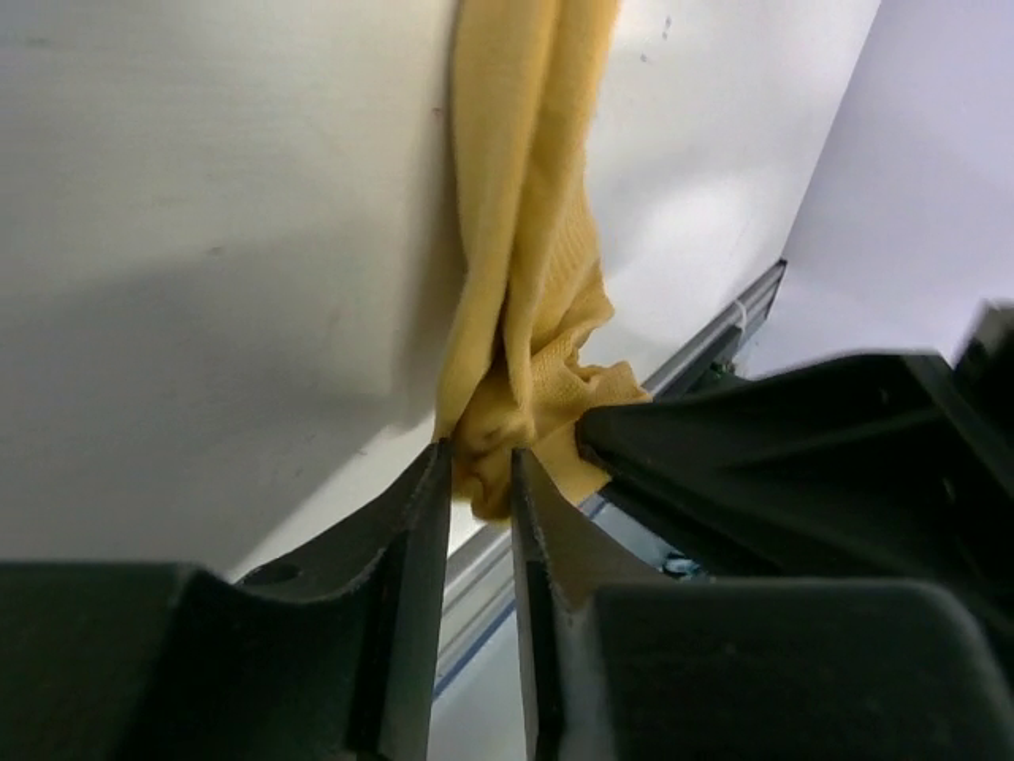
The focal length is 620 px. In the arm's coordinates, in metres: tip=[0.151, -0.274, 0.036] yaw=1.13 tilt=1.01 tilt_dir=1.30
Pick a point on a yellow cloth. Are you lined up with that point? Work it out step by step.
Yellow cloth: at (529, 56)
Going straight down, the gripper lands at: (466, 451)
Error right in the image ~ 0.034 m
Error up in the image ~ 0.080 m
Image right, in the arm's axes = (cos(yaw), sin(yaw)) = (cos(1.13), sin(1.13)) = (0.427, 0.904)
Image up, in the arm's axes = (-sin(yaw), cos(yaw)) = (-0.904, 0.427)
Move = error right * image right + error up * image up = 0.034 * (0.427, 0.904) + 0.080 * (-0.904, 0.427) = (-0.058, 0.065) m
Goal = tip + move = (0.151, -0.274) + (-0.058, 0.065) = (0.093, -0.209) m
Distance to move = sqrt((-0.058)**2 + 0.065**2) = 0.087 m
Lined up (within 0.02 m)? 0.087 >= 0.02, so no
